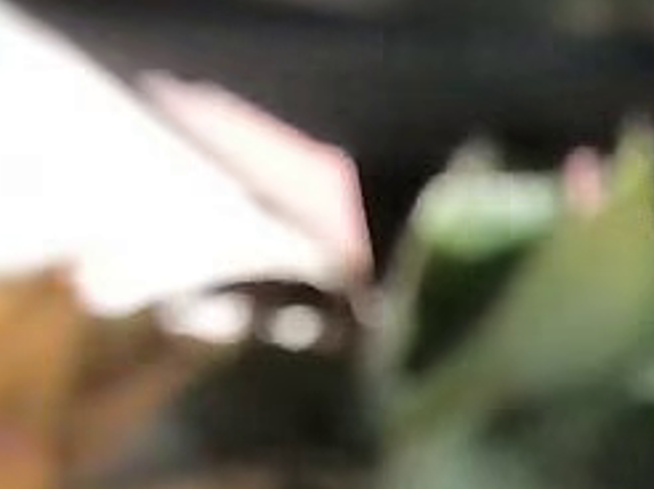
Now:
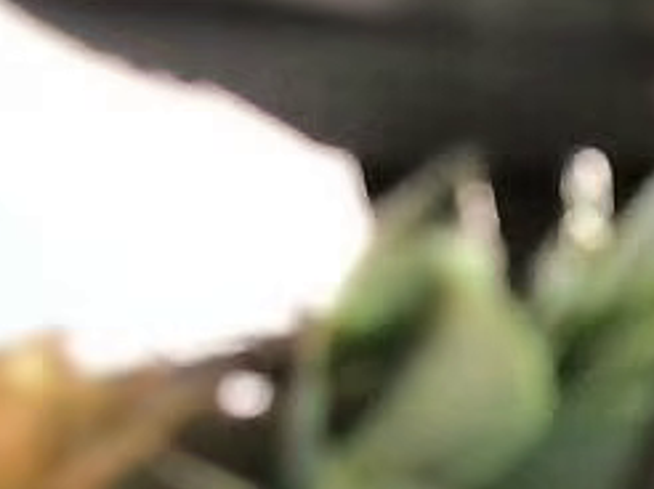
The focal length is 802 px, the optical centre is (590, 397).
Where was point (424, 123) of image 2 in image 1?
on the gripper
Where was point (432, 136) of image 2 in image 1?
on the gripper
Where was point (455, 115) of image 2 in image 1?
on the gripper
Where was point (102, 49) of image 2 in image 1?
on the gripper
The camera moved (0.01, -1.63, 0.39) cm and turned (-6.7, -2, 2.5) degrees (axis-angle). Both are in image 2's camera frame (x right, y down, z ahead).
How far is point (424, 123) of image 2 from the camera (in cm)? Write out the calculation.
Match in image 1: it moves with the camera, so can't triangulate
Estimated depth ≈ 6.7 cm
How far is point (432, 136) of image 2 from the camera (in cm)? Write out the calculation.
Match in image 1: it moves with the camera, so can't triangulate
Estimated depth ≈ 6.8 cm
